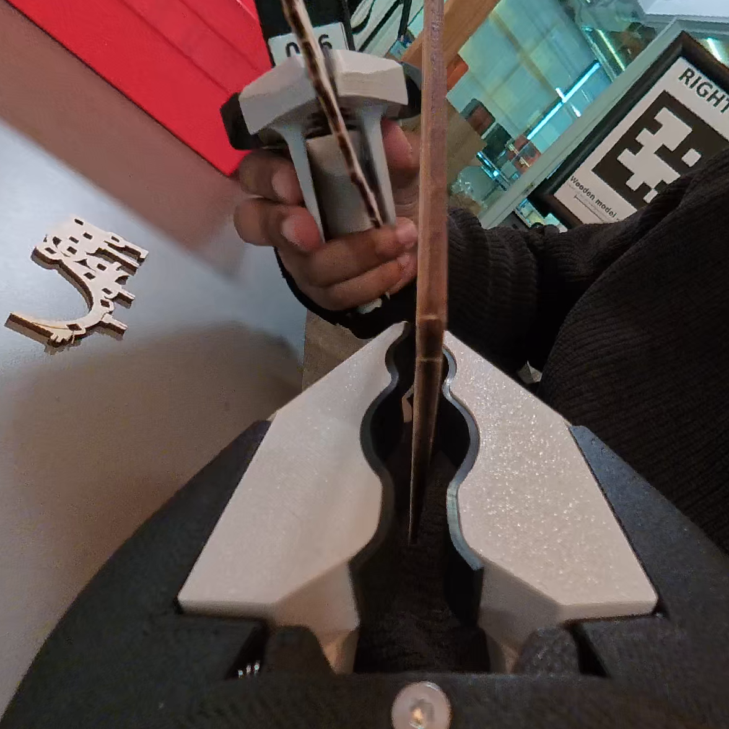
- viewer distance to the spot at pixel [594, 451]: 84 mm
- the framed marker sign at [665, 147]-the spot at pixel [644, 269] closer to camera: the spot at pixel [644, 269]
- which farther the spot at pixel [95, 416] vs the spot at pixel [61, 533]: the spot at pixel [95, 416]
- depth to the spot at pixel [12, 565]: 139 mm
- the framed marker sign at [665, 147] to the spot at pixel [61, 533] dist: 886 mm
- lens-to-spot at pixel [454, 537] distance: 72 mm
- range the spot at pixel [661, 605] to the spot at pixel [594, 451]: 29 mm
